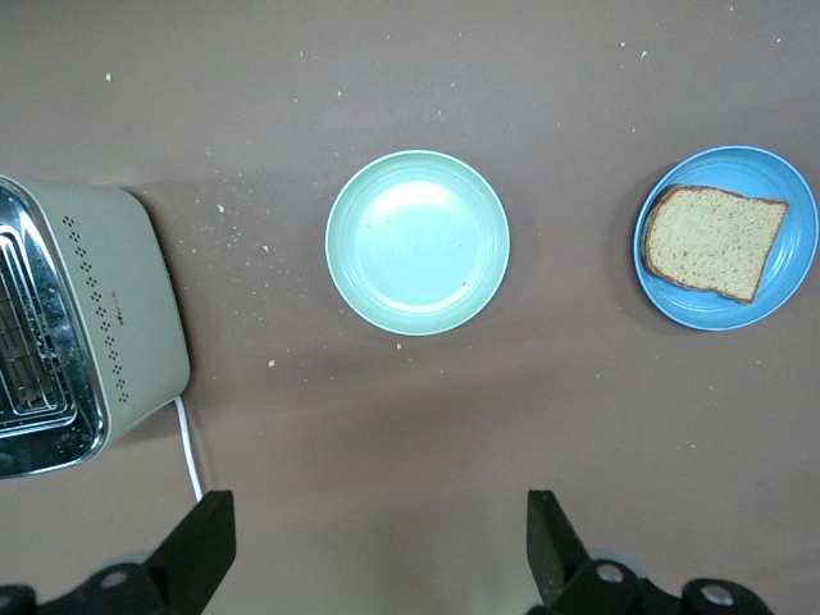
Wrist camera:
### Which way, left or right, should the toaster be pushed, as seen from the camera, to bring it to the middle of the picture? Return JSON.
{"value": "right"}

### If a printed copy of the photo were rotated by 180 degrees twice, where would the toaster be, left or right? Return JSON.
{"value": "left"}

